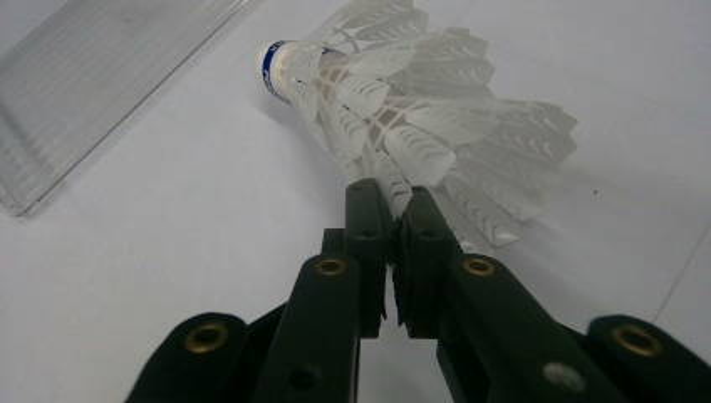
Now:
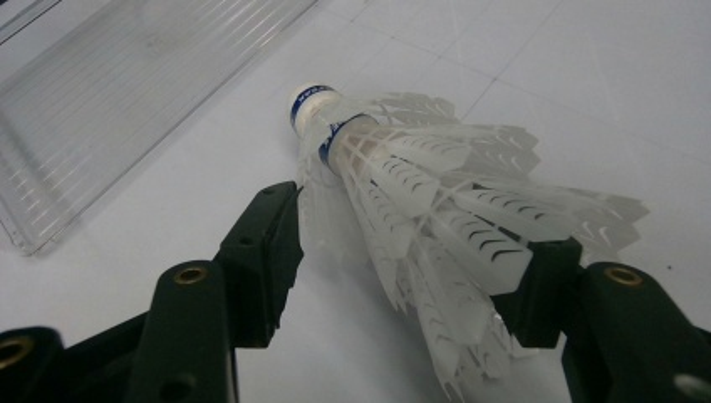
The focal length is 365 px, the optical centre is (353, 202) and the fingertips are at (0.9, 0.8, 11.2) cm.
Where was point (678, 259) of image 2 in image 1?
[603, 184]
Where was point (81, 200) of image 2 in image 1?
[64, 165]
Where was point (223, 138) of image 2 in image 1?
[197, 101]
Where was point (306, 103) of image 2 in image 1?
[275, 58]
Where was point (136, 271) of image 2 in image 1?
[116, 225]
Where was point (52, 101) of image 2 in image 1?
[38, 78]
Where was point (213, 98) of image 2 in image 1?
[187, 65]
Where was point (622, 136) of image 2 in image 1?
[563, 73]
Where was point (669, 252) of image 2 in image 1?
[598, 177]
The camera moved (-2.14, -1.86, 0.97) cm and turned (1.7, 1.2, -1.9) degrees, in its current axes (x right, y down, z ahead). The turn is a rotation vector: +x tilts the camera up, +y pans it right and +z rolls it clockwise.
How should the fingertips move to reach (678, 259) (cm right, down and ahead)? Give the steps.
Match in image 1: (603, 184)
Lens distortion: small
Without the rotation = (603, 184) rotated by (-1.7, -1.2, 1.9) degrees = (592, 203)
Parallax in x = 592 − 678 = -86 px
Pixels from centre = 592 − 353 = 239 px
Depth = (focal length × move right − pixels from centre × move ahead) ÷ parallax = (365 × (-2.14) − 239 × 0.97) ÷ (-86) = (-781.1 − 231.83) ÷ (-86) = -1012.93 ÷ (-86) = 11.8 cm
Right of the camera = (x − centre x) × depth ÷ focal length = (678 − 353) × 11.8 ÷ 365 = 10.5 cm
Down from the camera = (y − centre y) × depth ÷ focal length = (259 − 202) × 11.8 ÷ 365 = 1.8 cm
From the fingertips = (right, down, depth) − fingertips = (10.5, 1.8, 11.8) − (0.9, 0.8, 11.2) = (9.6, 1.0, 0.6) cm
If I closed now, would that point be between the fingertips? no
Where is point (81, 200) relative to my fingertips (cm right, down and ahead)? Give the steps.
Match in image 1: (64, 165)
Lens distortion: small
Without the rotation = (64, 165) rotated by (-1.7, -1.2, 1.9) degrees = (53, 166)
Parallax in y = 166 − 200 = -34 px
Pixels from centre = 166 − 202 = -36 px
Depth = (focal length × move down − pixels from centre × move ahead) ÷ parallax = (365 × (-1.86) − (-36) × 0.97) ÷ (-34) = (-678.9 − (-34.92)) ÷ (-34) = -643.98 ÷ (-34) = 18.9 cm
Right of the camera ≈ -14.3 cm
Down from the camera ≈ -0.1 cm
From the fingertips = (right, down, depth) − fingertips = (-14.3, -0.1, 18.9) − (0.9, 0.8, 11.2) = (-15.2, -0.9, 7.7) cm
If I closed now, would that point be between the fingertips? no
